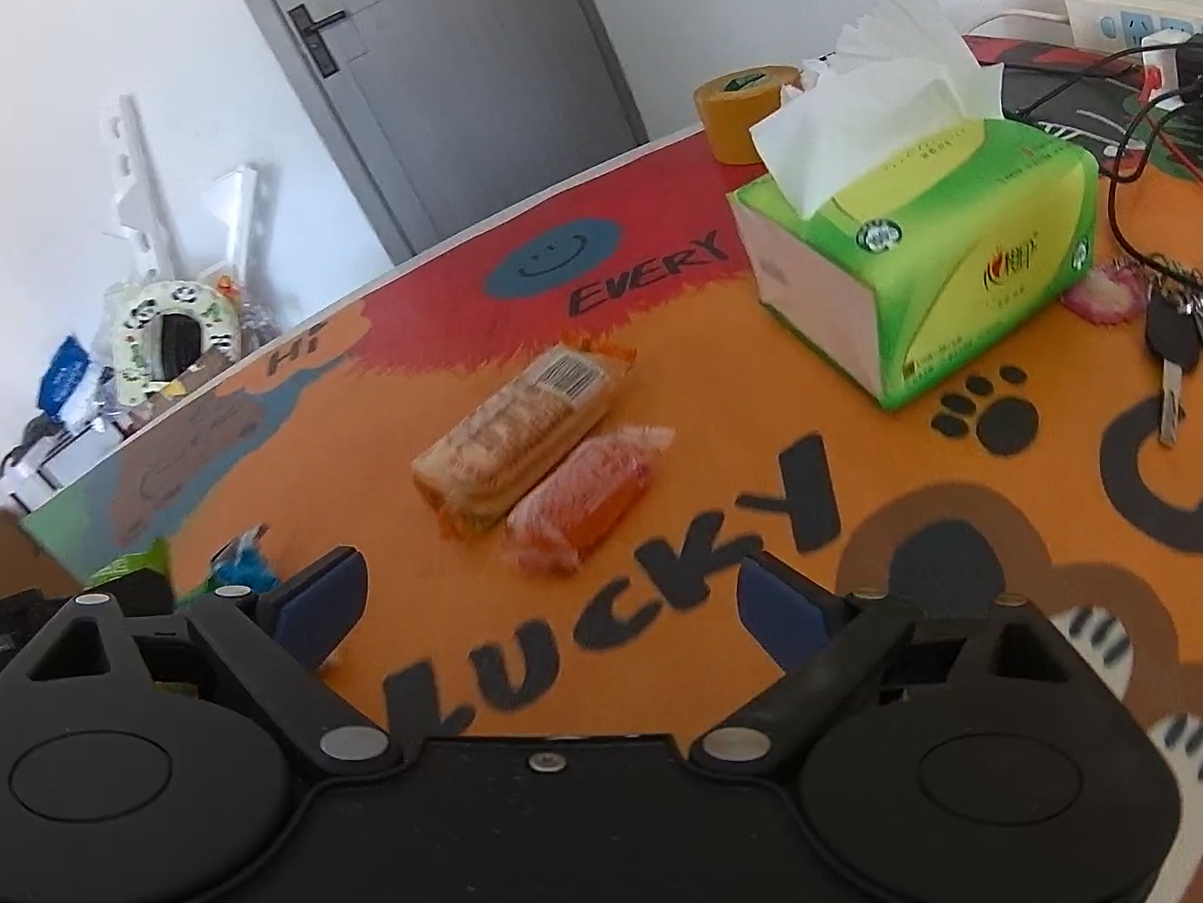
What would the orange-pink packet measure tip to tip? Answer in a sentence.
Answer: The estimate for the length of the orange-pink packet is 6.8cm.
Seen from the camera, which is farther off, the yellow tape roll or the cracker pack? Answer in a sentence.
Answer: Of the yellow tape roll and the cracker pack, the more remote from the camera is the yellow tape roll.
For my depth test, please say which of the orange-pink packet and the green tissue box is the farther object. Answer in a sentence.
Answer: Of the orange-pink packet and the green tissue box, the camera is farther from the orange-pink packet.
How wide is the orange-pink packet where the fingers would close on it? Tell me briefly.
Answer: Edge to edge, the orange-pink packet spans 2.8cm.
